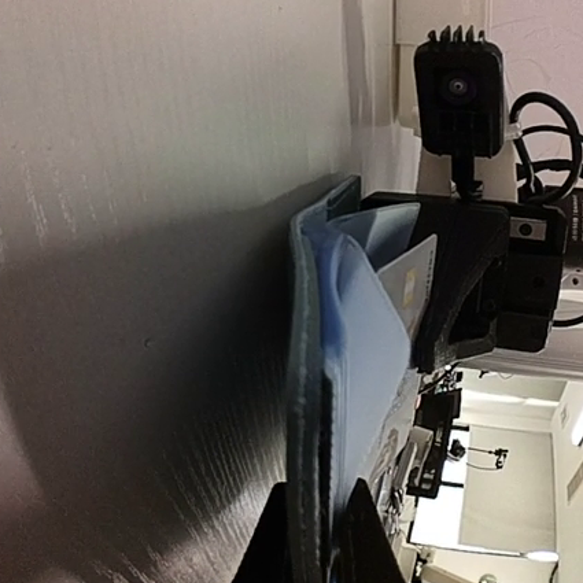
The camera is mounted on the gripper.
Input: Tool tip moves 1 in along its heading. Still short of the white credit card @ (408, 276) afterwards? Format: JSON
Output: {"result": true}
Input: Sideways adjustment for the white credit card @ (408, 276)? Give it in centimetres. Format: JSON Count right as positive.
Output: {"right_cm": 2.8}
